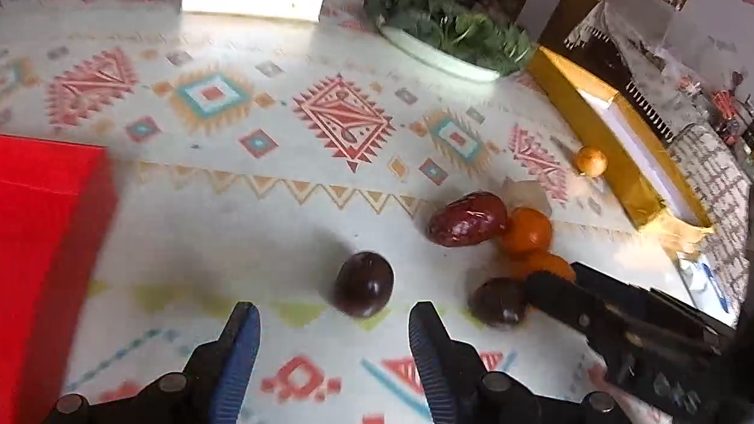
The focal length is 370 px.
**Question:** Teleop here, how wide is the dark round fruit so I can set the jaws, in cm? Number only.
**Answer:** 2.4

**Question:** How far back from the lens is the dark round fruit, in cm? Number only.
**Answer:** 14.3

